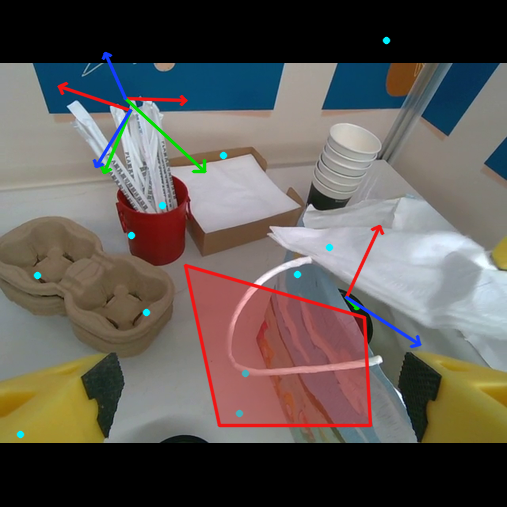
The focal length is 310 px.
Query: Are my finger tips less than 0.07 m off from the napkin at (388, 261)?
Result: No
